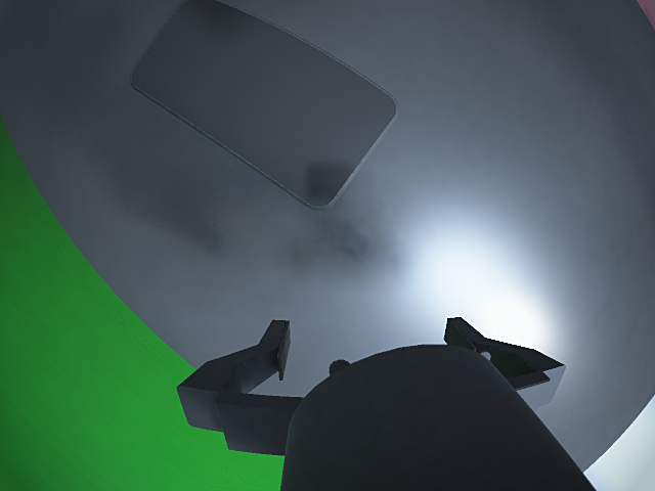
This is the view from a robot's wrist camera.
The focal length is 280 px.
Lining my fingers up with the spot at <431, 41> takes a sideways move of 42 mm to the right.
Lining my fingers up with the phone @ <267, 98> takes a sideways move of 49 mm to the left.
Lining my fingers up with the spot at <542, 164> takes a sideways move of 120 mm to the right.
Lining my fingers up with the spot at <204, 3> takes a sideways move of 92 mm to the left.
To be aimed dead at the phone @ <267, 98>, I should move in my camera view up.
